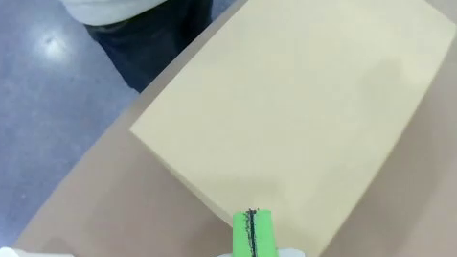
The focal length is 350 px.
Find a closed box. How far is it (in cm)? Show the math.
Position in the image: (306, 96)
Endpoints: (215, 33), (387, 156)
Size in the image = √((387 - 215)² + (156 - 33)²) = 211 px
True size ≈ 21.4 cm
Depth = focal length × true size / size in the image = 350 × 21.4 / 211 = 35.5 cm
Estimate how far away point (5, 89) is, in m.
1.382
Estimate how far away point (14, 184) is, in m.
1.282
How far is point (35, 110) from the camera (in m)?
1.363
